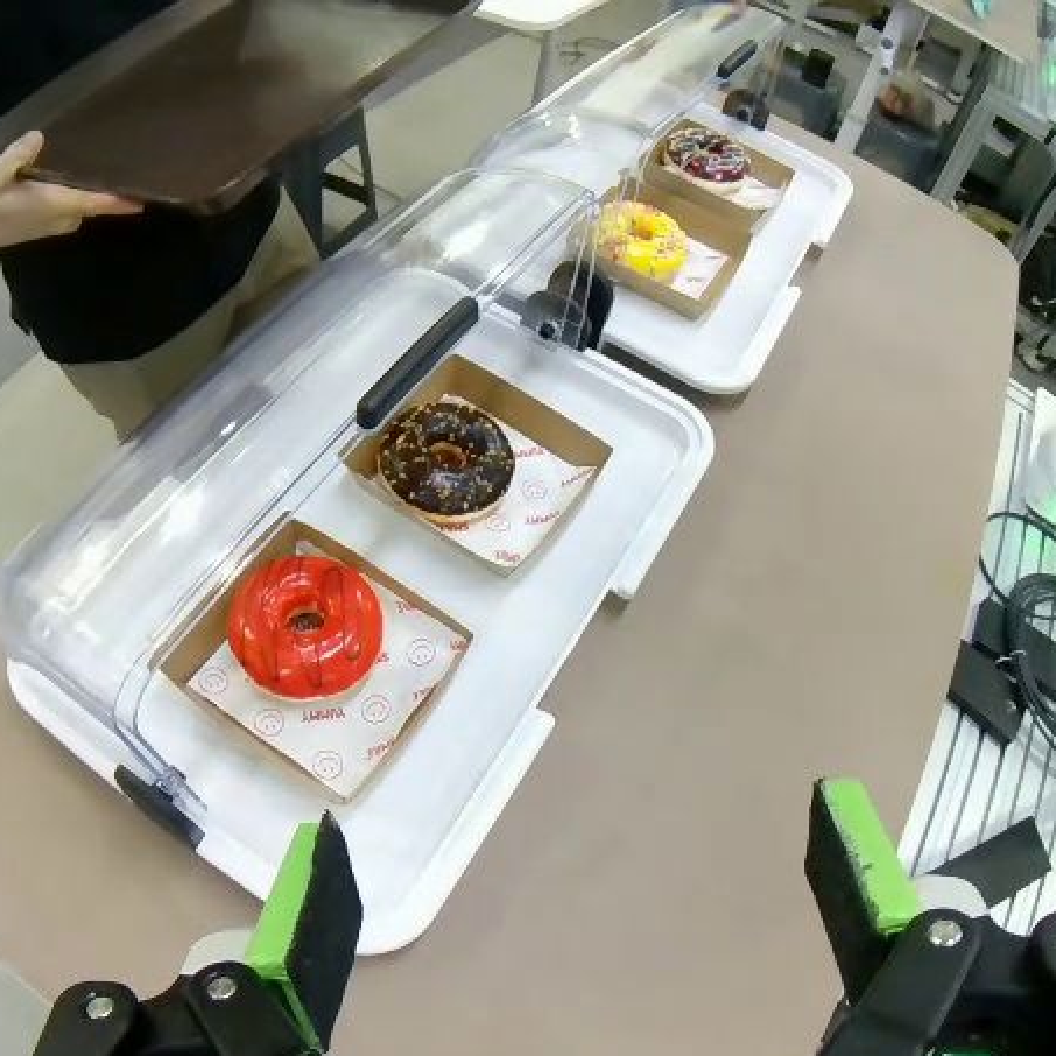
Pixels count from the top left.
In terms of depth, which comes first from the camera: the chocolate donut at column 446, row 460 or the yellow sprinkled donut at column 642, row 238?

The chocolate donut is in front.

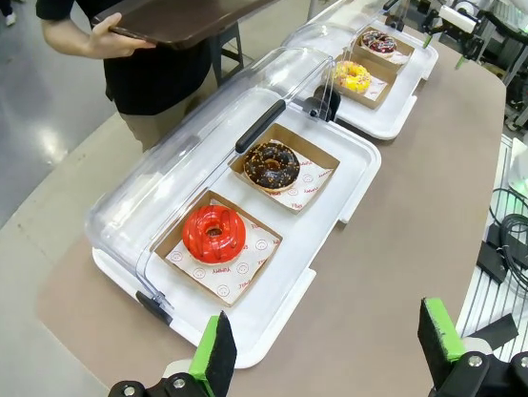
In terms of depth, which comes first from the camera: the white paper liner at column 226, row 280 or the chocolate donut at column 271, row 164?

The white paper liner is in front.

